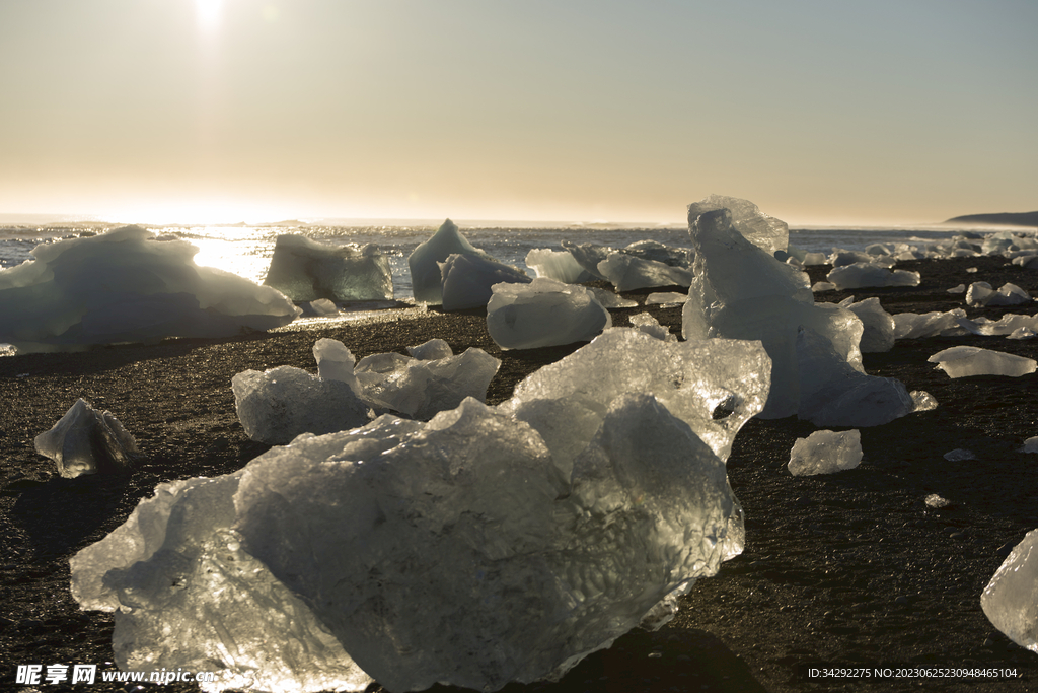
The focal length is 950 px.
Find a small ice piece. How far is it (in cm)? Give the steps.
Pixel: (294, 404)
Endpoints: (234, 400), (366, 409)
Span in pixels = √((366 − 234)² + (409 − 400)²) = 132 px
Actual span ≈ 37.4 cm
Distance from the camera = focal length × actual span / span in pixels = 950 × 37.4 / 132 = 269.2 cm
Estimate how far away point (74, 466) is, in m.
2.477
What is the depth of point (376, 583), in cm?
150.7
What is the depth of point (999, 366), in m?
3.038
